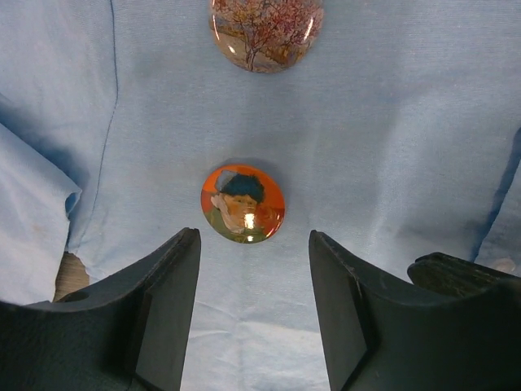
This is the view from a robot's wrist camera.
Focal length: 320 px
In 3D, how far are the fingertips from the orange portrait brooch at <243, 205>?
18 millimeters.
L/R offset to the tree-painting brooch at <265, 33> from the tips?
Right 5 millimeters.
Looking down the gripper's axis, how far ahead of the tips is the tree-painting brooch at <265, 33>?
48 millimeters.
